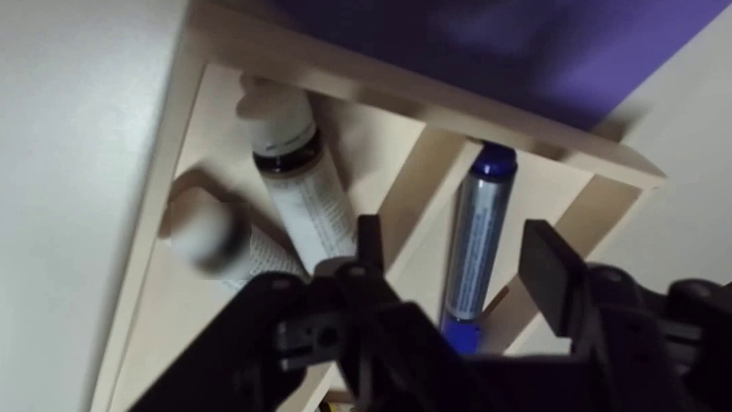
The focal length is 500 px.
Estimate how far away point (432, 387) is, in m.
0.078
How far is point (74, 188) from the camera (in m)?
0.165
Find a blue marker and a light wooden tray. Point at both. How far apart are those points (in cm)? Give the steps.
Blue marker: pixel (486, 186), depth ~ 18.2 cm
Light wooden tray: pixel (424, 135), depth ~ 18.1 cm
Offset in the image plane ~ 3.0 cm
Depth offset = 18.2 - 18.1 = 0.1 cm
Distance = sqrt(offset in the image plane**2 + depth offset**2) = sqrt(3.0**2 + 0.1**2) = 3.0 cm
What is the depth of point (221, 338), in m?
0.098
